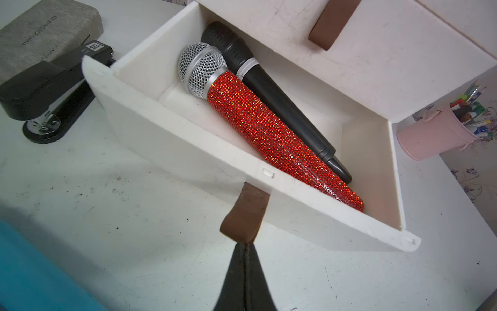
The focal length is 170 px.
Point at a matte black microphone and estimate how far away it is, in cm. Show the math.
Position in the image: (282, 107)
Opposite edges: (207, 25), (336, 156)
Apparent size = sqrt((336 - 207)^2 + (156 - 25)^2) = 184 px
True size: about 19.4 cm
Depth = focal length * true size / apparent size = 170 * 19.4 / 184 = 17.9 cm
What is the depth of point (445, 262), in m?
0.343
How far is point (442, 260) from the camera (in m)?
0.343
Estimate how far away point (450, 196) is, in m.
0.446
